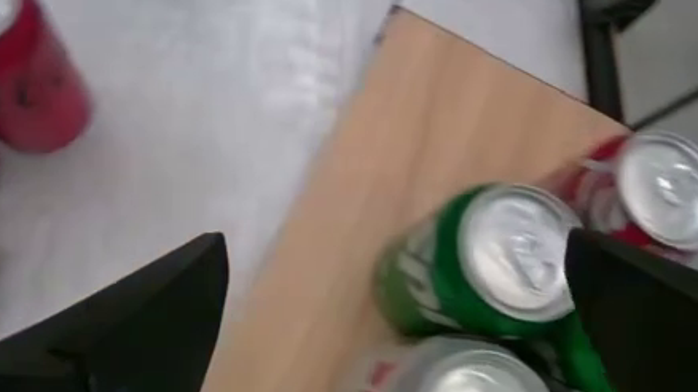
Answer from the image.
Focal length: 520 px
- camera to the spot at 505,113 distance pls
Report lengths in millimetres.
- Estimated at 364 millimetres.
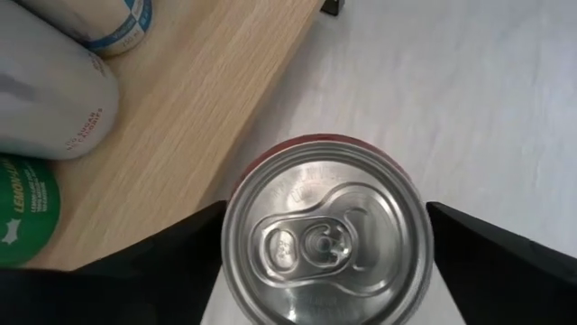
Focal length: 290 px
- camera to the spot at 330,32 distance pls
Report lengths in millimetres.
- Estimated at 210 millimetres.
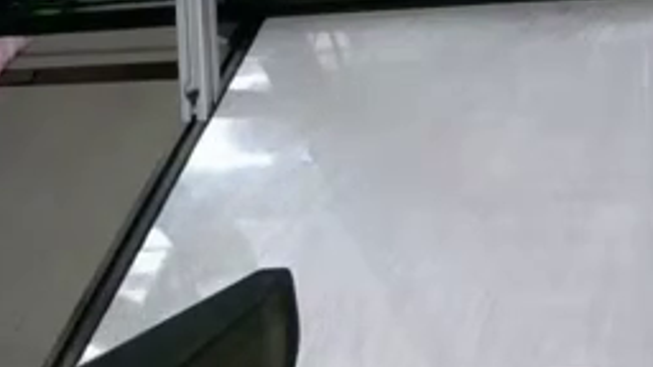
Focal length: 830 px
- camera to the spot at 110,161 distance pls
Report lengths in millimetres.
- Estimated at 2048 millimetres.
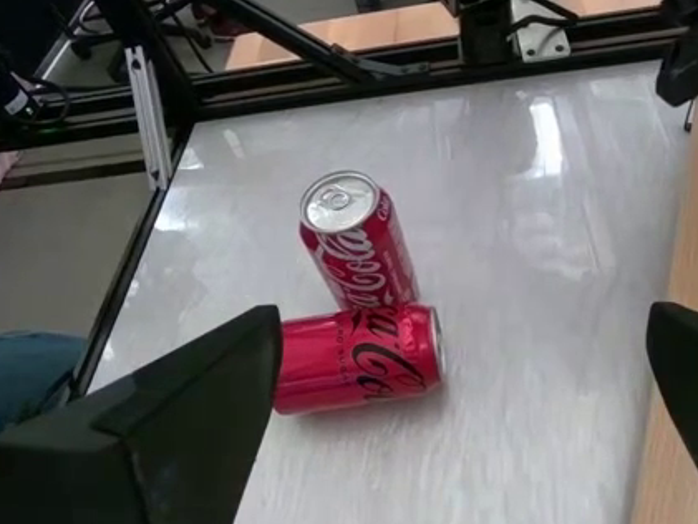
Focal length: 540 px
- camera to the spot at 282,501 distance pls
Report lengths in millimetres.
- Estimated at 378 millimetres.
